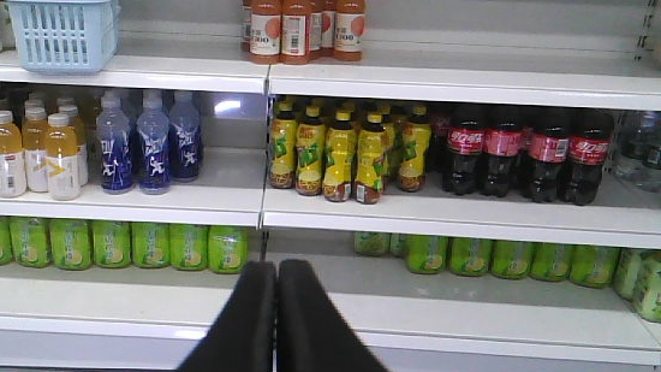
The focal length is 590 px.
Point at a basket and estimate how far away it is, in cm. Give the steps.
Pixel: (64, 17)
Edge pixels: (10, 16), (118, 16)
Apparent size = 118 - 10 = 108 px
True size ~ 20.9 cm
Depth = focal length * true size / apparent size = 590 * 20.9 / 108 = 114.2 cm
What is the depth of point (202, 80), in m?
1.048
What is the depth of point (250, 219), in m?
1.172
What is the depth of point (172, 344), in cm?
122.6
